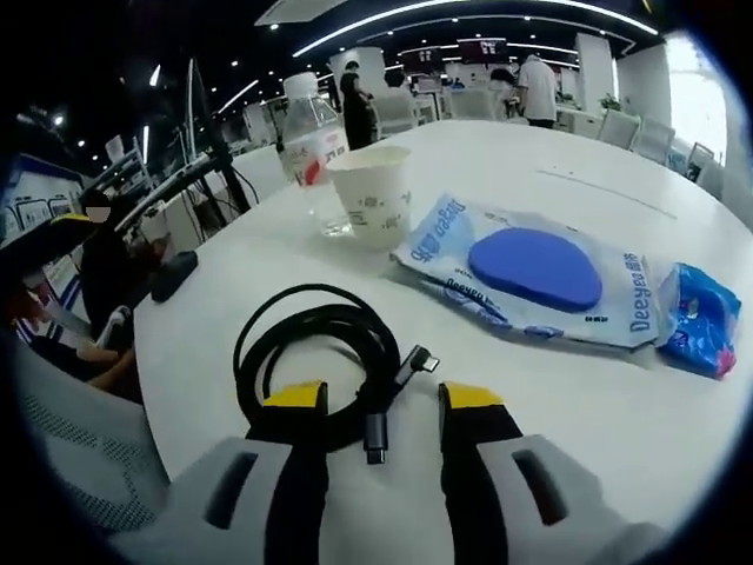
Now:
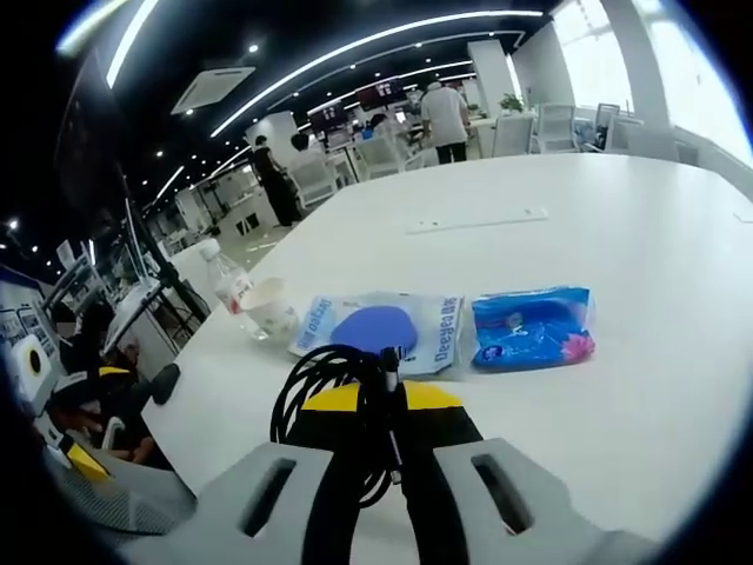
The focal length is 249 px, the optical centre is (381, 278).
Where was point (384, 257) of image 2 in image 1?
[520, 184]
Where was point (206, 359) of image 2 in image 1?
[239, 251]
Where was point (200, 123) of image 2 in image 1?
[284, 40]
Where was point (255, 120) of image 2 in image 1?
[342, 49]
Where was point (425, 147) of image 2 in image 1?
[517, 116]
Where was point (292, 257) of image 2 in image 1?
hidden
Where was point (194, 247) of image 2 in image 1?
[254, 152]
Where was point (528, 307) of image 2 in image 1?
[704, 296]
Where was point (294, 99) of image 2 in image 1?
[387, 37]
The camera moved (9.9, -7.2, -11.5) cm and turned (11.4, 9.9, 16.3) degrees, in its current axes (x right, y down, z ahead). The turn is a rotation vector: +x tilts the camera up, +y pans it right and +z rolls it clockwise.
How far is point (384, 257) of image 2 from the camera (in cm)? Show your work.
In image 1: (520, 184)
Lens distortion: too large to triangulate
Depth ≈ 45.9 cm
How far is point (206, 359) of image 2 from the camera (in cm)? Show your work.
In image 1: (239, 251)
Lens distortion: too large to triangulate
Depth ≈ 36.9 cm
